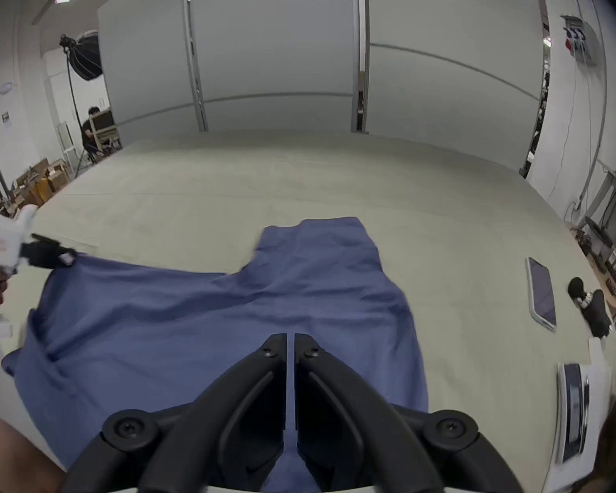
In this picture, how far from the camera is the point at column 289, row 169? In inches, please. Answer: I'd say 21.1 inches.
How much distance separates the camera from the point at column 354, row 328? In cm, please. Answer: Somewhere near 24.2 centimetres.
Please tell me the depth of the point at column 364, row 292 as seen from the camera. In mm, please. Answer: Maybe 271 millimetres.
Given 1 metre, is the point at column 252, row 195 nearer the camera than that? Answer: Yes
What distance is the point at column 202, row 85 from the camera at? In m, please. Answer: Estimated at 1.090 metres.
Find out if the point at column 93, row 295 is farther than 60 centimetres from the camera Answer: No
